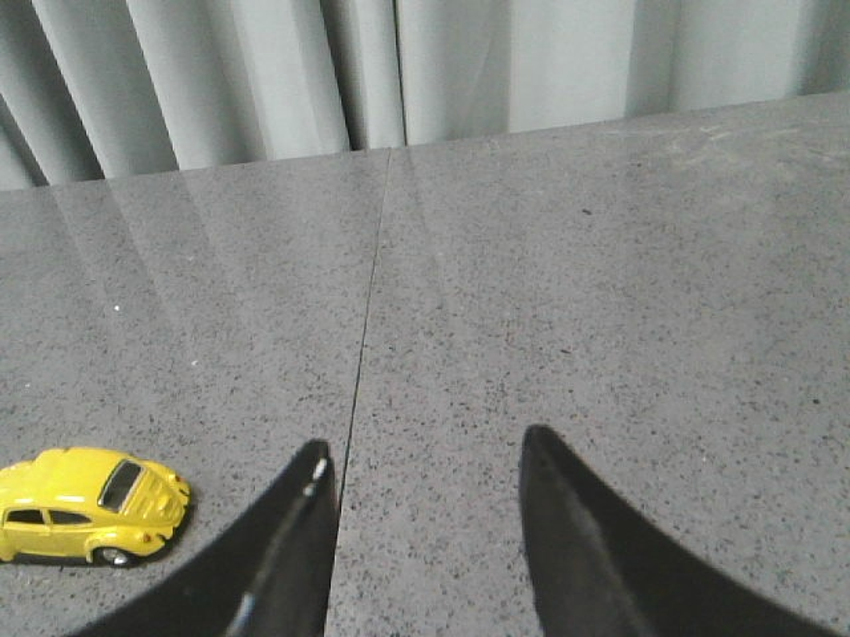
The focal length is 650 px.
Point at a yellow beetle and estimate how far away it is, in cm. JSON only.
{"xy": [98, 504], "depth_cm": 29.0}
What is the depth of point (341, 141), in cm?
69.9
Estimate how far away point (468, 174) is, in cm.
59.7
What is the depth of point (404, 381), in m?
0.377
